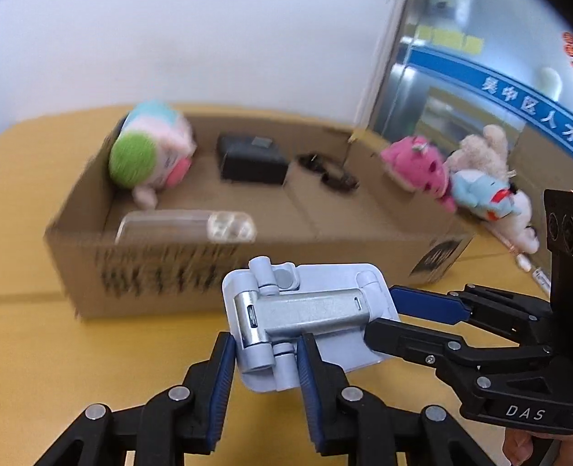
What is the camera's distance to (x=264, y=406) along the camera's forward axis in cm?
17.2

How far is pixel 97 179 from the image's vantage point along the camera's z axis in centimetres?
23.6

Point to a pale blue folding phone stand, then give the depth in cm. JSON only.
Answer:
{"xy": [310, 310], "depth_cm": 12.9}

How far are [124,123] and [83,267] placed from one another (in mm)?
272

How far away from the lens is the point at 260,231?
325 millimetres

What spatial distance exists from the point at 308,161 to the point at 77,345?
46.4 centimetres

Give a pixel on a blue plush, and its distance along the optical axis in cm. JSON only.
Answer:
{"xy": [483, 196], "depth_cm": 50.3}

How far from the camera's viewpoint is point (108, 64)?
2.026ft

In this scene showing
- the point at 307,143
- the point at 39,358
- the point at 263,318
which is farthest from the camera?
the point at 307,143

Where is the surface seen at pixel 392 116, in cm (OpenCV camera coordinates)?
(44.9, -49.6, 104.7)

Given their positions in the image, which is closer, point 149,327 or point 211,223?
point 149,327

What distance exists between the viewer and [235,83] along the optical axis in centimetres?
83.0

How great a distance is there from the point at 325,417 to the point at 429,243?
235 millimetres

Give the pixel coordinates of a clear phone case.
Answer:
(182, 226)

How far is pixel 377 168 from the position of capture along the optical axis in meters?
0.48

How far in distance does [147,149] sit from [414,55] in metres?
1.08

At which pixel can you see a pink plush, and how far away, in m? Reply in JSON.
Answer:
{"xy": [414, 164], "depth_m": 0.535}

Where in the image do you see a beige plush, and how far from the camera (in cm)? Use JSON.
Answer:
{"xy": [483, 146], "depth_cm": 54.7}

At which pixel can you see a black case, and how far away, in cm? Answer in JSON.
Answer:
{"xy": [253, 160], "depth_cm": 39.0}

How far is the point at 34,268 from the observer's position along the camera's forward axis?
199mm

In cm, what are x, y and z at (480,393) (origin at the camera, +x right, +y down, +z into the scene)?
(8.2, 6.2, 8.0)

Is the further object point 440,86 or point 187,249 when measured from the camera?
point 440,86

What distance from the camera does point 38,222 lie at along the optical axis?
0.822 feet
